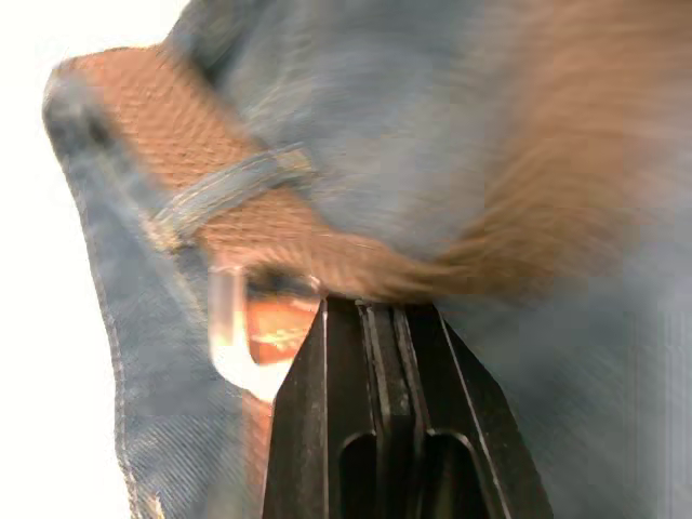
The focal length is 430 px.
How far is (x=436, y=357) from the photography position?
67 mm

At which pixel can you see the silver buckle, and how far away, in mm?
(255, 341), 104 mm

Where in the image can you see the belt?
[368, 266]

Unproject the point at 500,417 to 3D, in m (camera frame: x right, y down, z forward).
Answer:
(0.022, 0.023, 0.060)

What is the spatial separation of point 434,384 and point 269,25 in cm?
14.7

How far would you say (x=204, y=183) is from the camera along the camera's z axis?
0.123 metres

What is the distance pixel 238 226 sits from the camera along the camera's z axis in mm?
112

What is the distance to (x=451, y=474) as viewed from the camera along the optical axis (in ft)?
0.190

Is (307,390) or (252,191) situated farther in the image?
(252,191)

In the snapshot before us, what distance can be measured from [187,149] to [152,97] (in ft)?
0.095

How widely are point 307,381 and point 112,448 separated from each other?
0.091 meters

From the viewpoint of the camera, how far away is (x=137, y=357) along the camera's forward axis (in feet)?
0.415

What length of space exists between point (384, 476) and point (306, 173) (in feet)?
0.281

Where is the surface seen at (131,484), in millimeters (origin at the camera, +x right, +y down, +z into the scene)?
(-56, 60, 109)

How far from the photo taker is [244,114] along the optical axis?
144 mm

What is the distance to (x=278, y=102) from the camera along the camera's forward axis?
0.467 feet

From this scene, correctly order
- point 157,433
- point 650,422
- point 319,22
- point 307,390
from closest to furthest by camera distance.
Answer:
point 307,390
point 650,422
point 157,433
point 319,22

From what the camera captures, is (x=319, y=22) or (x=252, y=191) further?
(x=319, y=22)

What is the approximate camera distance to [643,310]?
91 millimetres
